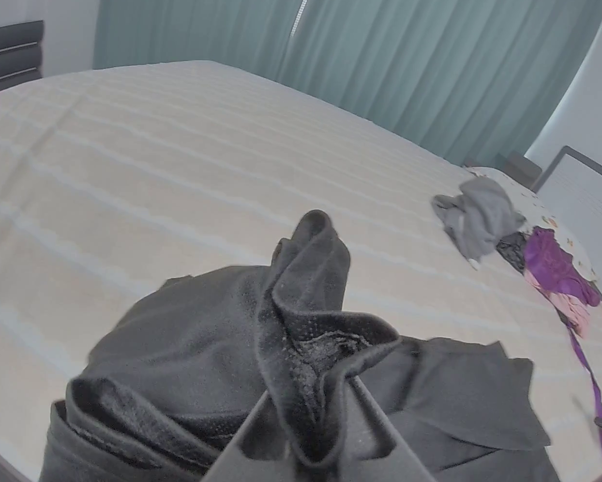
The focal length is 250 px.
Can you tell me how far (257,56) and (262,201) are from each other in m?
1.417

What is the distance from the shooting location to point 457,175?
36.37 inches

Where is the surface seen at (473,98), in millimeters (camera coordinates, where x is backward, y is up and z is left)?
(-1156, 844, -1007)

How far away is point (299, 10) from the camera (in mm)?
1068

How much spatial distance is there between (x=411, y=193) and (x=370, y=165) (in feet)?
0.396

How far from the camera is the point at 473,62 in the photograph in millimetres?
1030

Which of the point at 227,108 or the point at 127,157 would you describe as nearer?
the point at 127,157

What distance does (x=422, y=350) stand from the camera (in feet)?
0.669

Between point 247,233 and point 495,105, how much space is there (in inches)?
67.37

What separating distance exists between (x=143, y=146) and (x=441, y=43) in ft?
5.026

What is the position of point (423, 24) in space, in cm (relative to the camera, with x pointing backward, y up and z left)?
(-98.4, 116.0, -64.1)

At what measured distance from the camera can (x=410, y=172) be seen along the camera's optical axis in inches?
26.38

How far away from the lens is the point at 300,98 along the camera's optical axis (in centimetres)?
96.9

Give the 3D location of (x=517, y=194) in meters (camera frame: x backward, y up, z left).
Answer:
(-0.824, 0.194, -0.905)

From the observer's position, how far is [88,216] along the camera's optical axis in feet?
0.670

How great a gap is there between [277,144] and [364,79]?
1138 millimetres

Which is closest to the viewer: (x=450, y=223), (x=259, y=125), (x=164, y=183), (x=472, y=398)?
(x=472, y=398)

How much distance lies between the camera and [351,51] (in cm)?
116.2

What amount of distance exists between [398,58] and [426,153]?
2.023 feet

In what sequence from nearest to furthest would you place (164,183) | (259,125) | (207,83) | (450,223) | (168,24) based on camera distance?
(164,183)
(450,223)
(259,125)
(207,83)
(168,24)

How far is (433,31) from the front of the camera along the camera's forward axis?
991 mm

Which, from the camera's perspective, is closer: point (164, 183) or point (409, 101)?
point (164, 183)

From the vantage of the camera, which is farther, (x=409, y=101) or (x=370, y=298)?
(x=409, y=101)
